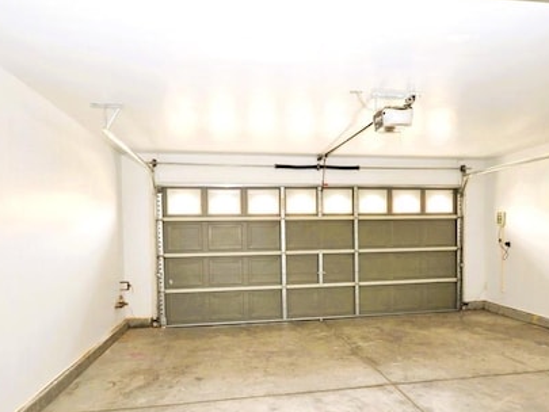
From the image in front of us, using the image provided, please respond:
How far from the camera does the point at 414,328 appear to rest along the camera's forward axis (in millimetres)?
4831

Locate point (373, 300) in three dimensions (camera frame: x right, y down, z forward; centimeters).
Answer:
(157, 148, 561)

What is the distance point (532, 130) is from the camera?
4024 millimetres

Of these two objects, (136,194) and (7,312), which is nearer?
(7,312)

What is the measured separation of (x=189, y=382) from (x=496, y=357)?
311 cm

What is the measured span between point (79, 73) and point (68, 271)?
1816 mm

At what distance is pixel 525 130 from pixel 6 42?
475 cm

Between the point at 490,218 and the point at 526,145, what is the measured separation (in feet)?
4.58

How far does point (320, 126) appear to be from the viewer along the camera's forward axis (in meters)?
3.85

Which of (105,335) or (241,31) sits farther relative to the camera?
(105,335)

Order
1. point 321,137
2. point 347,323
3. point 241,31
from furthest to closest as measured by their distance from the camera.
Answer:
point 347,323 > point 321,137 > point 241,31

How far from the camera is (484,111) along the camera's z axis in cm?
333

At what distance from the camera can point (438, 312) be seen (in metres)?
5.69

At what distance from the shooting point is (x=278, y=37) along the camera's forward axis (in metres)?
2.02

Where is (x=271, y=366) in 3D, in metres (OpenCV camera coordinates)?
(-0.01, 1.61, 3.65)

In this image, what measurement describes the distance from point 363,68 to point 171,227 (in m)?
3.86

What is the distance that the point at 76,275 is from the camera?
3.70 metres

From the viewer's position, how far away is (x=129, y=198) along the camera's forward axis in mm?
5352

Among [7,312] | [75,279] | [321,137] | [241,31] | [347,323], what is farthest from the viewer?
[347,323]

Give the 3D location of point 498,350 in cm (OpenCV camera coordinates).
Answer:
(249, 160, 384)

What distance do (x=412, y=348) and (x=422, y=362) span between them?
42cm

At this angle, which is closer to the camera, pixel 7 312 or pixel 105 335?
pixel 7 312

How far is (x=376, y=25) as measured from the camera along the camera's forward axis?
1.87 metres
